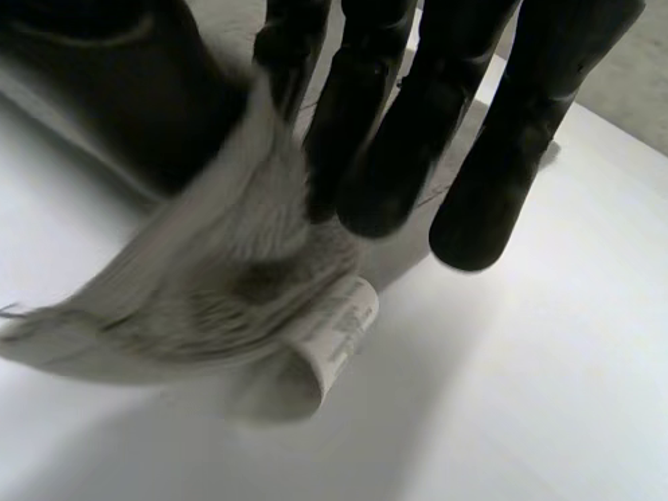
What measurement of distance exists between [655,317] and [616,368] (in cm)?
7.4

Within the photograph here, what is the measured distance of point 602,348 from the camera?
0.35 meters

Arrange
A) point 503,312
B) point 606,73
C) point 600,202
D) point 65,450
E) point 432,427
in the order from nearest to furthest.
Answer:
1. point 65,450
2. point 432,427
3. point 503,312
4. point 600,202
5. point 606,73

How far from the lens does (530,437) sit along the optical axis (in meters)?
0.29

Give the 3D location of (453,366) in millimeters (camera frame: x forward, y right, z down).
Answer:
(308, 69, 67)

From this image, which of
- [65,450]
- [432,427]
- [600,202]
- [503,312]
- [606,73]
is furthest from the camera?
[606,73]

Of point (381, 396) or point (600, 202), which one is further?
point (600, 202)

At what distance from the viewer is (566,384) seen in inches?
12.83

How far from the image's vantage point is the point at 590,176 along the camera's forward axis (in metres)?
0.50

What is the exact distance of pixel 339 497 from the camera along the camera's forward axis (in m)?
0.24

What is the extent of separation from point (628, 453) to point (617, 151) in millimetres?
347

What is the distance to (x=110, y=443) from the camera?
22.7 cm

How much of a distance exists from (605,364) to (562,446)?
7.9 cm

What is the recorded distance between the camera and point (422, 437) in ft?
0.90

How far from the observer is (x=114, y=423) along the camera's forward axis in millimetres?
233

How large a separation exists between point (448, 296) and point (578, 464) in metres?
0.12

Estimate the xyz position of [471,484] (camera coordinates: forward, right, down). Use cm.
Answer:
(26.4, 6.8, 11.7)

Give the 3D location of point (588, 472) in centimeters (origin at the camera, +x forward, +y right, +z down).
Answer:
(29.0, 13.8, 12.1)

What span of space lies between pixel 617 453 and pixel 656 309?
141mm

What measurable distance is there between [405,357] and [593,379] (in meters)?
0.13

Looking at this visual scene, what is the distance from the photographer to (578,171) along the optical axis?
49.7cm

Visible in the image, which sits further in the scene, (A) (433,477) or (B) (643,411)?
(B) (643,411)
